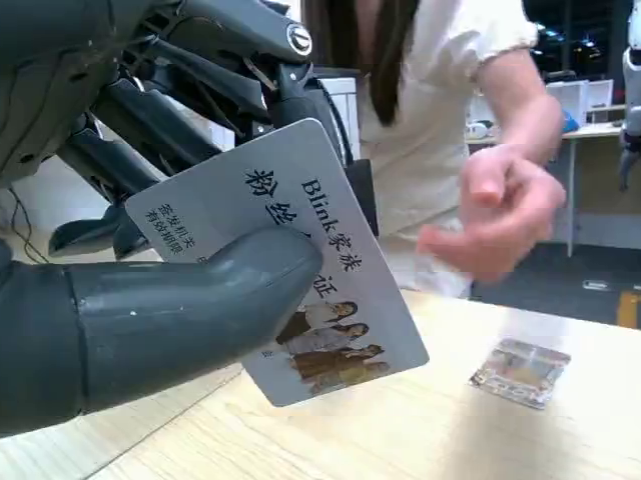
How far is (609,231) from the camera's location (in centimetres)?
238.7

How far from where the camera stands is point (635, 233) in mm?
2320

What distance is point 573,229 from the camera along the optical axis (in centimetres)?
247.8

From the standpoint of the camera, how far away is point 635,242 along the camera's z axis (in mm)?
2332

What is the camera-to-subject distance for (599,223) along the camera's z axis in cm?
240.0

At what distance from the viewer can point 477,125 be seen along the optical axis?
2.359 metres
